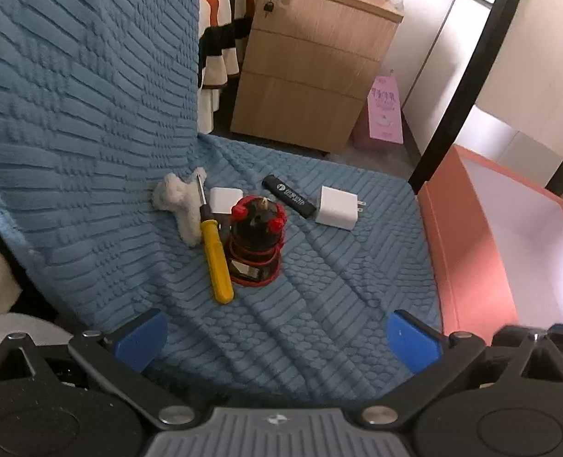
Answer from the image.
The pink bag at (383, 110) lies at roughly 127.3 cm from the camera.
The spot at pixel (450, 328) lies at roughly 37.7 cm from the camera.
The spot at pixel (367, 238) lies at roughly 45.8 cm from the camera.
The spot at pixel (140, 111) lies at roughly 30.6 cm from the camera.
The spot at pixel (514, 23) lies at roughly 35.5 cm from the camera.
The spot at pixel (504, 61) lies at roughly 39.9 cm from the camera.
